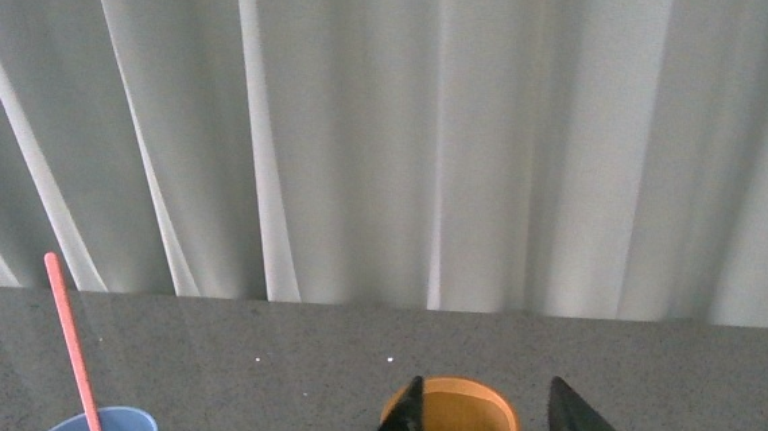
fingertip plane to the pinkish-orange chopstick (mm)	216
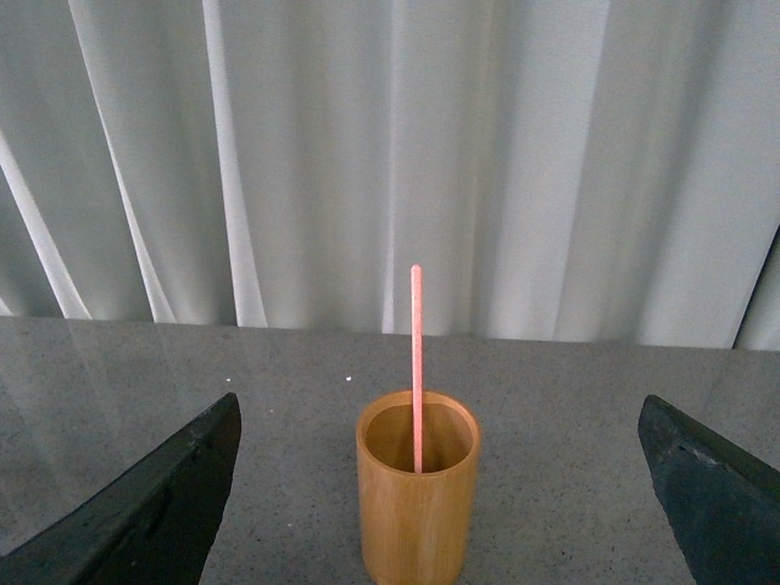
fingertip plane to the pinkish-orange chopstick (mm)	234
